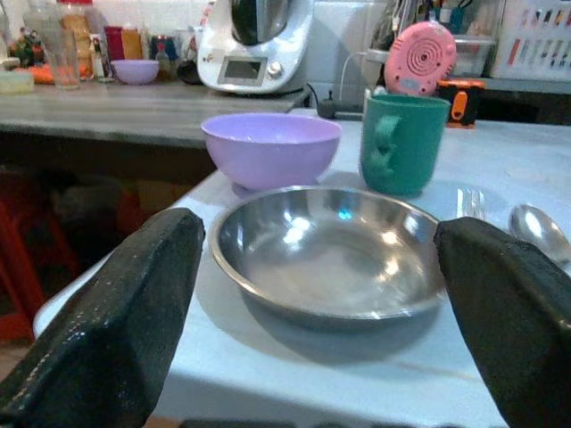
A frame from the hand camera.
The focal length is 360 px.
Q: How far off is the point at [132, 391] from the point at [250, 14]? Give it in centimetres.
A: About 97.3 centimetres
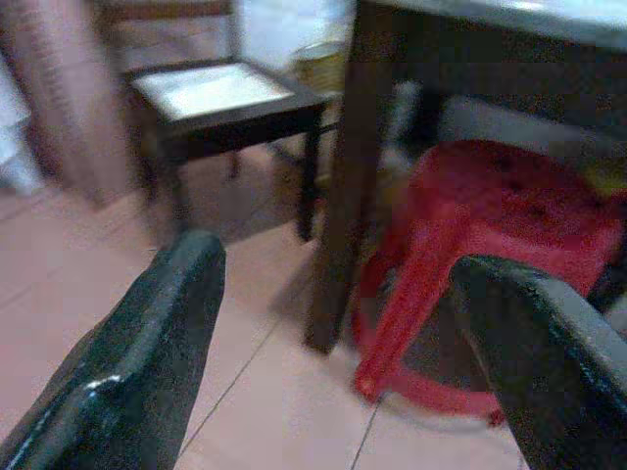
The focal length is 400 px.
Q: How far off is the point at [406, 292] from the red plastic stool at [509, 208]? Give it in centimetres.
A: About 19.6 centimetres
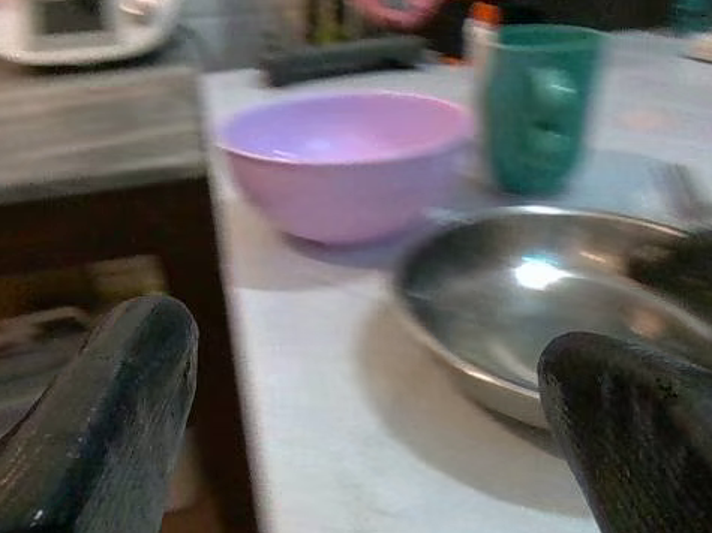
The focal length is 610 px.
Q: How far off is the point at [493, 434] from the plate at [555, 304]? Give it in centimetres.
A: About 8.8 centimetres
